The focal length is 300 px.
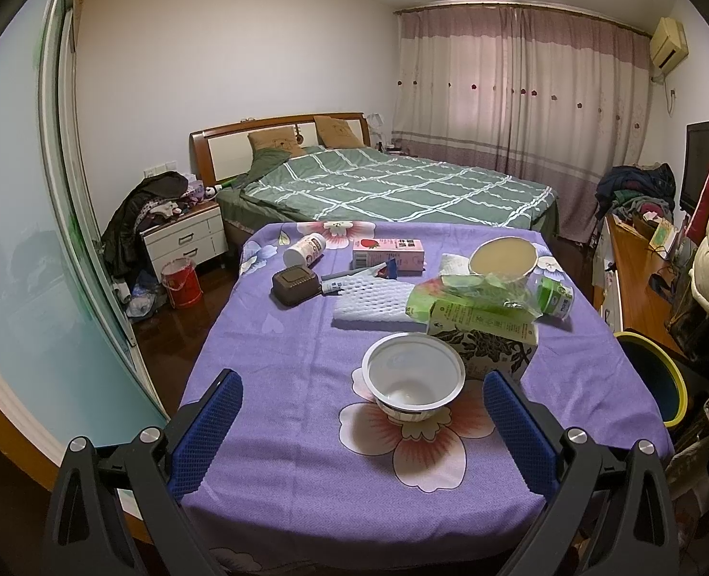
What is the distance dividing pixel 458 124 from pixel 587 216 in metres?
1.72

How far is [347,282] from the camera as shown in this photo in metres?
0.44

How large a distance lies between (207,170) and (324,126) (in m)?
1.20

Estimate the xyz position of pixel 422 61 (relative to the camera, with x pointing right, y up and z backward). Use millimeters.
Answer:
(790, 2706, -2679)

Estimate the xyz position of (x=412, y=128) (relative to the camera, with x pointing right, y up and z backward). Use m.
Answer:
(0.704, 1.959, -3.203)

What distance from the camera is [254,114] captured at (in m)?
2.09

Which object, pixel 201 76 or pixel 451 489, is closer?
pixel 451 489

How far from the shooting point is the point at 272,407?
0.919ft

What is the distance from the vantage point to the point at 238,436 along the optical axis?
24.8 cm

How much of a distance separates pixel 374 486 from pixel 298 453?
75 mm

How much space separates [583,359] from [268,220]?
1507 mm

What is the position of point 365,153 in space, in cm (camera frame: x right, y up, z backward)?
(9.9, 125.0, -254.7)

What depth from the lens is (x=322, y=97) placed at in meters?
2.49

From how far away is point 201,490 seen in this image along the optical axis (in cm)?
19.2

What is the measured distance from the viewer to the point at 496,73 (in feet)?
7.34

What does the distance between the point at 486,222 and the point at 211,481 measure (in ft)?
4.17

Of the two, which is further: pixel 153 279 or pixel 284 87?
pixel 284 87

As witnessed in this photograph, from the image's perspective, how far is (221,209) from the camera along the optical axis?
191.2 cm

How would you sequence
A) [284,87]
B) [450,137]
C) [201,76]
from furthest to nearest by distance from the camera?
[450,137]
[284,87]
[201,76]

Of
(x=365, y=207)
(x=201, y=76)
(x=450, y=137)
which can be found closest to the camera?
(x=365, y=207)

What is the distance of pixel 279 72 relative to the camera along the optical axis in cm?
205.2

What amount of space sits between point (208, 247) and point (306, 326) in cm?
177.7

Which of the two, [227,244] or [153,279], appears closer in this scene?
[153,279]
